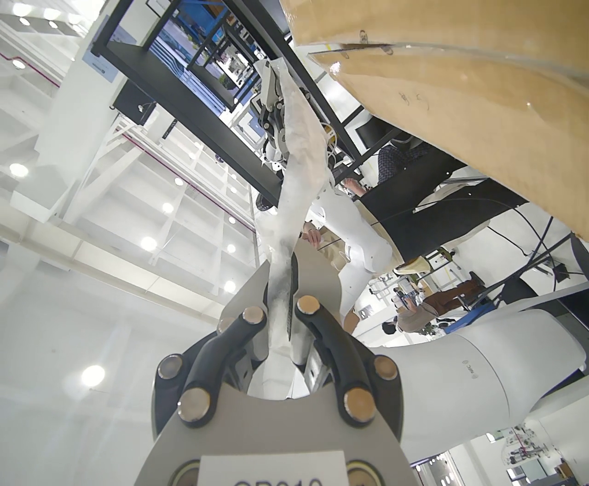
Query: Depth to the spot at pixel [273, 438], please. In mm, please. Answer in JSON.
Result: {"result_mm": 51}
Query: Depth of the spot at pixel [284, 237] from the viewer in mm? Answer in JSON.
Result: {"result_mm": 100}
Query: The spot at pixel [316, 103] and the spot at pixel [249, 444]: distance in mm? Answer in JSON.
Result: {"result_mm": 797}
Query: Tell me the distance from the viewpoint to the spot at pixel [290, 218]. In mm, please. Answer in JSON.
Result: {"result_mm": 99}
